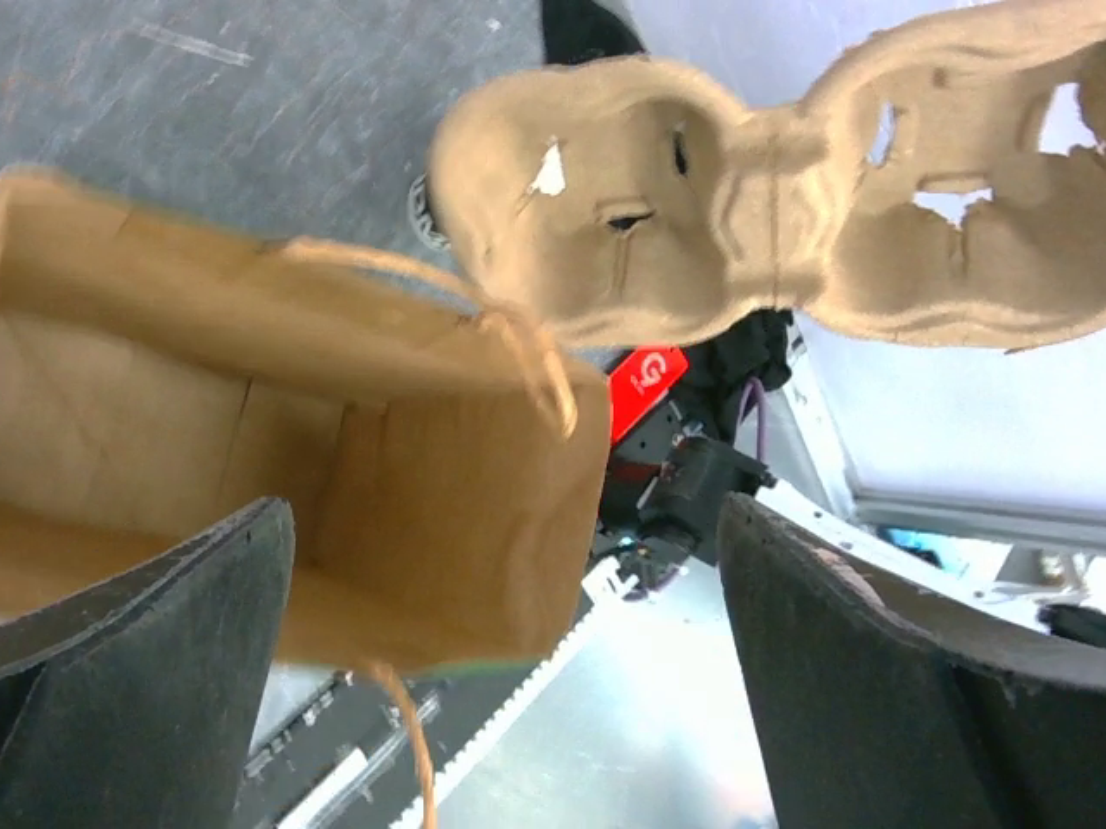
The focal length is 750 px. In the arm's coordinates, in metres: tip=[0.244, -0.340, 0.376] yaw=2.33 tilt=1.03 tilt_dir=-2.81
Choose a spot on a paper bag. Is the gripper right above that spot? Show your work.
Paper bag: at (156, 372)
Where the gripper would land: (166, 454)
Error right in the picture: about -0.006 m
Error up in the picture: about 0.050 m
Picture right, in the arm's axes = (cos(yaw), sin(yaw)) = (cos(2.33), sin(2.33)) = (-0.688, 0.725)
Picture up, in the arm's axes = (-sin(yaw), cos(yaw)) = (-0.725, -0.688)
Move = error right * picture right + error up * picture up = -0.006 * (-0.688, 0.725) + 0.050 * (-0.725, -0.688) = (-0.032, -0.039) m
Goal = tip + move = (0.244, -0.340) + (-0.032, -0.039) = (0.212, -0.379) m
Length of the move = sqrt((-0.032)^2 + (-0.039)^2) = 0.050 m
Lined up (within 0.02 m)? 0.050 >= 0.02, so no
